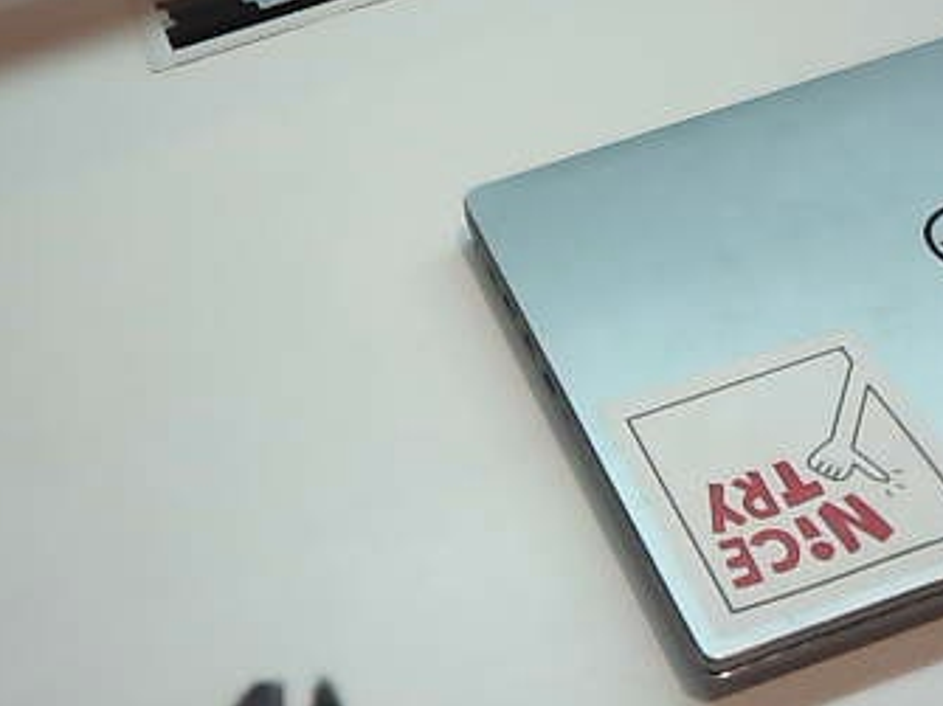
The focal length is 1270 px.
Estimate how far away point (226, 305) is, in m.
0.53
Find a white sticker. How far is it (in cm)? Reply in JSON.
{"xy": [803, 482], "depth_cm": 38.8}
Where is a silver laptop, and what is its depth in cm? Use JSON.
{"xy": [910, 330], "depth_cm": 42.6}
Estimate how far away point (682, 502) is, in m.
0.39
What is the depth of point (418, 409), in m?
0.46
